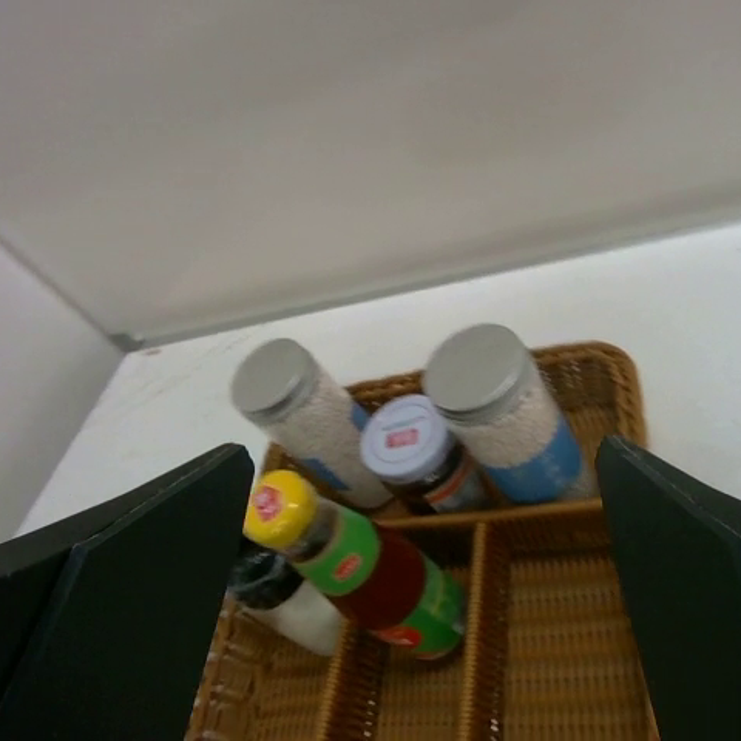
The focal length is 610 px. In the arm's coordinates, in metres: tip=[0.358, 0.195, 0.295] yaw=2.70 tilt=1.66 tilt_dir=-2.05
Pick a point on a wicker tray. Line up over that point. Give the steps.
Wicker tray: pixel (544, 667)
Going straight down, the gripper lands at: (636, 735)
Gap right in the picture ≈ -0.045 m
Gap up in the picture ≈ 0.041 m
Picture right, in the arm's axes = (cos(yaw), sin(yaw)) = (cos(2.70), sin(2.70)) = (-0.904, 0.427)
Picture up, in the arm's axes = (-sin(yaw), cos(yaw)) = (-0.427, -0.904)
Move = gap right × picture right + gap up × picture up = -0.045 × (-0.904, 0.427) + 0.041 × (-0.427, -0.904) = (0.023, -0.056) m
New position = tip + move = (0.358, 0.195) + (0.023, -0.056) = (0.381, 0.139) m
Length of the move = √(0.023² + (-0.056)²) = 0.061 m
Lined up already (within 0.02 m)? 0.061 ≥ 0.02, so no
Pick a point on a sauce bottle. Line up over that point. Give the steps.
Sauce bottle: pixel (375, 578)
Going straight down, the gripper lands at: (636, 735)
Gap right in the picture ≈ -0.090 m
Gap up in the picture ≈ 0.050 m
Picture right, in the arm's axes = (cos(yaw), sin(yaw)) = (cos(2.70), sin(2.70)) = (-0.904, 0.427)
Picture up, in the arm's axes = (-sin(yaw), cos(yaw)) = (-0.427, -0.904)
Move = gap right × picture right + gap up × picture up = -0.090 × (-0.904, 0.427) + 0.050 × (-0.427, -0.904) = (0.060, -0.084) m
New position = tip + move = (0.358, 0.195) + (0.060, -0.084) = (0.418, 0.111) m
Length of the move = √(0.060² + (-0.084)²) = 0.103 m
Lined up already (within 0.02 m)? 0.103 ≥ 0.02, so no
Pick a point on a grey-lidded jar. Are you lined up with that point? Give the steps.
Grey-lidded jar: pixel (482, 382)
Going straight down, the gripper lands at: (636, 735)
Gap right in the picture ≈ -0.017 m
Gap up in the picture ≈ 0.126 m
Picture right, in the arm's axes = (cos(yaw), sin(yaw)) = (cos(2.70), sin(2.70)) = (-0.904, 0.427)
Picture up, in the arm's axes = (-sin(yaw), cos(yaw)) = (-0.427, -0.904)
Move = gap right × picture right + gap up × picture up = -0.017 × (-0.904, 0.427) + 0.126 × (-0.427, -0.904) = (-0.038, -0.121) m
New position = tip + move = (0.358, 0.195) + (-0.038, -0.121) = (0.320, 0.074) m
Length of the move = √((-0.038)² + (-0.121)²) = 0.127 m
Lined up (within 0.02 m)? 0.127 ≥ 0.02, so no
